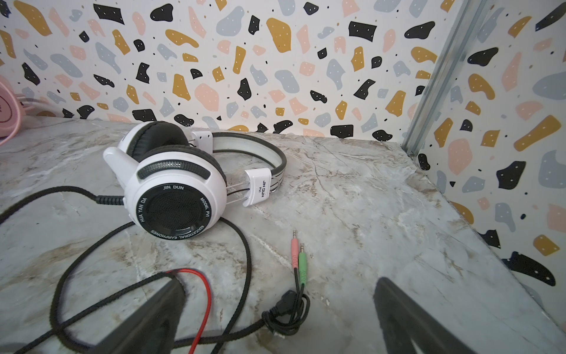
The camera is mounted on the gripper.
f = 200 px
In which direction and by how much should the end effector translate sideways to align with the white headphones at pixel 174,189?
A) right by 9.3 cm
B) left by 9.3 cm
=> B
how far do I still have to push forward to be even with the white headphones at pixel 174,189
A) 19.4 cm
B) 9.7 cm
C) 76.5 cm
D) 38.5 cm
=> B
